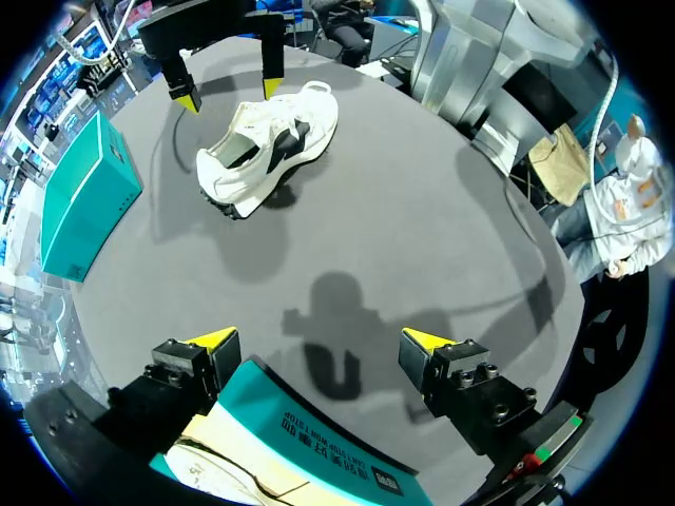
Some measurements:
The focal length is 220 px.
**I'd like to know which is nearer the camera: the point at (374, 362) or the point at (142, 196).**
the point at (374, 362)

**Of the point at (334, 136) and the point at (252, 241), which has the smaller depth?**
the point at (252, 241)

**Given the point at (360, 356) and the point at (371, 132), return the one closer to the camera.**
the point at (360, 356)

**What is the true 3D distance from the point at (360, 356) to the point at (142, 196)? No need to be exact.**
512 mm

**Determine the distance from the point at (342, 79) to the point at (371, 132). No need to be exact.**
212 mm

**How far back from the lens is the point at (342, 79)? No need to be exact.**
436 mm

